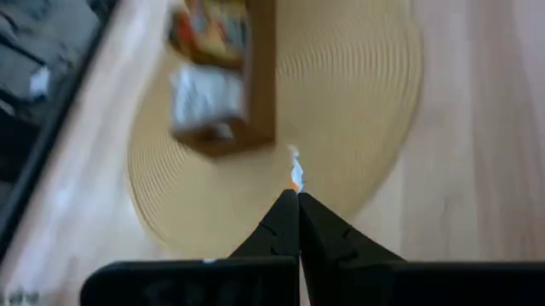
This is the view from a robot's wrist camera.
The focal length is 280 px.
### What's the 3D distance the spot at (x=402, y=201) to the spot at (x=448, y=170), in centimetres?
Roughly 4 centimetres.

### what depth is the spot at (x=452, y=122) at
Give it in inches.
Roughly 8 inches.

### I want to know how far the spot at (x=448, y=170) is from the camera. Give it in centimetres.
Roughly 19 centimetres.

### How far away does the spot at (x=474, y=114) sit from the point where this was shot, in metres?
Roughly 0.20 metres.

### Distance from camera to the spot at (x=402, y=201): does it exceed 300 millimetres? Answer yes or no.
No.

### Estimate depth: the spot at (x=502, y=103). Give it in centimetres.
Roughly 19 centimetres.

